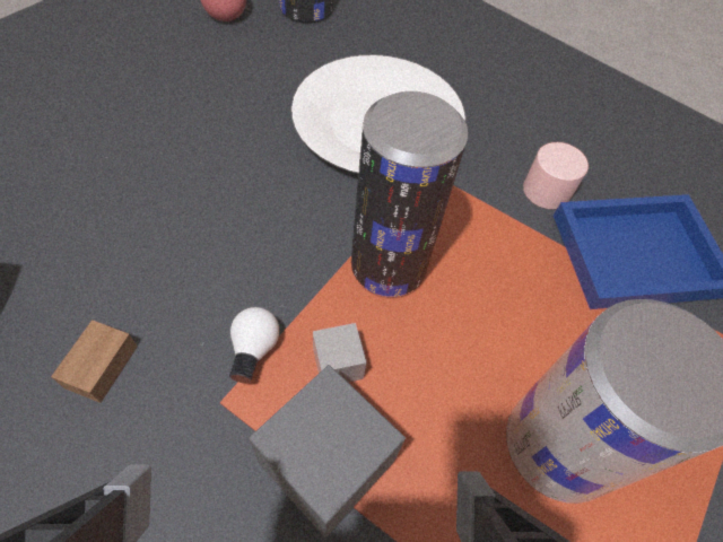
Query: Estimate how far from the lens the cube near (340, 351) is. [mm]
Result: I'd estimate 316 mm.
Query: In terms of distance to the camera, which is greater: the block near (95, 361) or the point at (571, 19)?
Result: The point at (571, 19) sits farther back.
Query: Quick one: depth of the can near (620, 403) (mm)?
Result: The can near (620, 403) sits about 209 mm away.
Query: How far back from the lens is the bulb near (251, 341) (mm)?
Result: Depth: 318 mm.
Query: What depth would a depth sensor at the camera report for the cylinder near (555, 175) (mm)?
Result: Approximately 395 mm.
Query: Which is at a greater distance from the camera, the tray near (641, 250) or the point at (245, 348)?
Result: Probably the tray near (641, 250).
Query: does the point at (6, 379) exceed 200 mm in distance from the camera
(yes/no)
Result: Yes
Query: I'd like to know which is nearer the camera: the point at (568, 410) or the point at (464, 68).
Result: The point at (568, 410) is closer.
